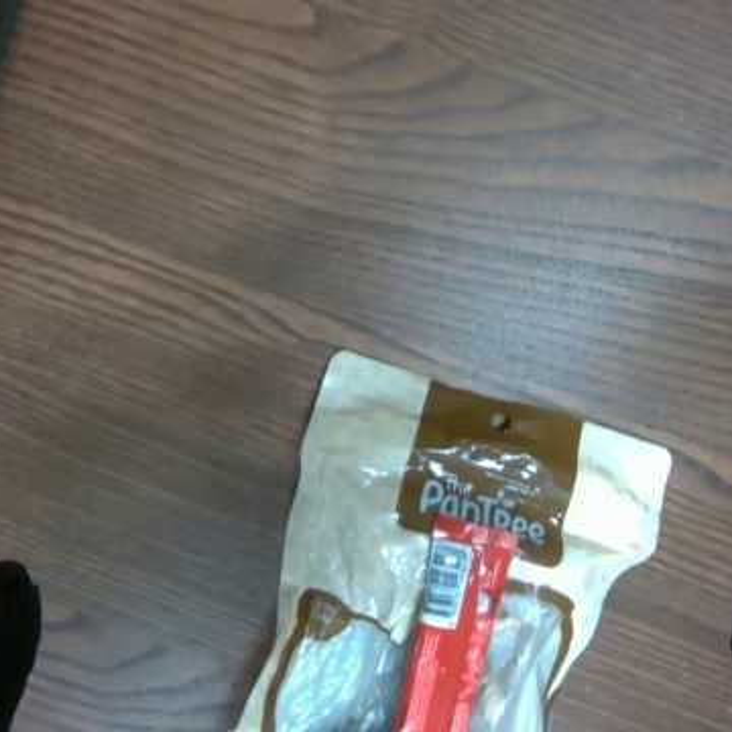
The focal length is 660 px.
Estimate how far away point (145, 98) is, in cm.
28.4
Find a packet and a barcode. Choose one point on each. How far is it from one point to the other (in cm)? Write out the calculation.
Packet: pixel (421, 450), depth ≈ 27.0 cm
Barcode: pixel (452, 556), depth ≈ 25.8 cm
Offset in the image plane ≈ 4.1 cm
Depth offset = 27.0 - 25.8 = 1.2 cm
Straight-line distance = √(offset in the image plane² + depth offset²) = √(4.1² + 1.2²) = 4.3 cm
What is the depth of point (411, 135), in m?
0.285
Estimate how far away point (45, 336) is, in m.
0.288
